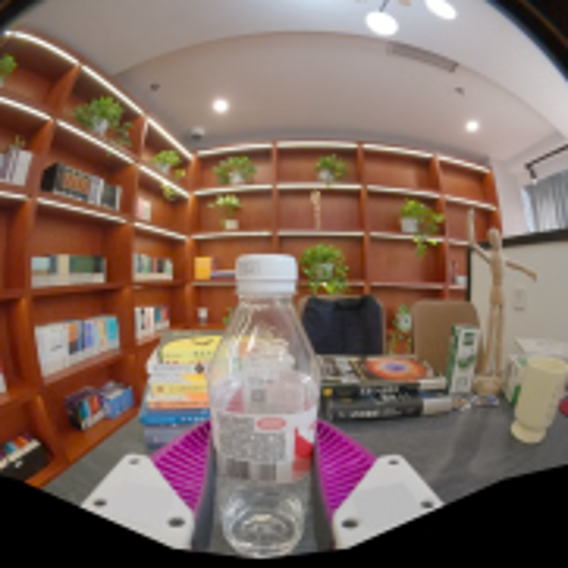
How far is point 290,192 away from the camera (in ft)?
8.246

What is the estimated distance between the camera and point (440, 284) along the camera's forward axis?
2.293m

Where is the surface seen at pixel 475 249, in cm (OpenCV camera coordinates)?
(37.0, -7.6, 42.9)

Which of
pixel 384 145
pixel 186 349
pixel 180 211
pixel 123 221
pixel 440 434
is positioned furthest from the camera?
pixel 180 211

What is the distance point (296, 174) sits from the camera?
98.91 inches

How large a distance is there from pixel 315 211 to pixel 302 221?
0.534ft

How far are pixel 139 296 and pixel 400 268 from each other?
2298 millimetres

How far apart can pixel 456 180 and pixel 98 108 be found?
319.2 cm

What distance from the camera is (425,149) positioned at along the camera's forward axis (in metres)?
2.373

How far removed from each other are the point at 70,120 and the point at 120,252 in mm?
992

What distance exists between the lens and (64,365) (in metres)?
1.073

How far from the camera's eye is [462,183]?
7.727ft

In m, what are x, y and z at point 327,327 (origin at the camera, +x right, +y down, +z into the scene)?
(0.171, 0.166, 1.042)

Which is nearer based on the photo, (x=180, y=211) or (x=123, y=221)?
(x=123, y=221)

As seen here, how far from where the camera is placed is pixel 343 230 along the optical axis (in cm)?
232.8

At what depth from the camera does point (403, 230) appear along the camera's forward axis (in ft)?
7.433

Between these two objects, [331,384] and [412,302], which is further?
[412,302]

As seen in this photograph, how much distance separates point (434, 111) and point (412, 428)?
8.004 feet

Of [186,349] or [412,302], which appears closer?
[186,349]

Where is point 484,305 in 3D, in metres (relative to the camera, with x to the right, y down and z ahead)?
(1.020, 0.079, 1.100)

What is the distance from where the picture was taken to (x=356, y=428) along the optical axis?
352mm

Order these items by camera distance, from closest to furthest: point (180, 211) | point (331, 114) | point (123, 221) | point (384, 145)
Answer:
point (123, 221) < point (331, 114) < point (384, 145) < point (180, 211)

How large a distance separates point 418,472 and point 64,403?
1813mm
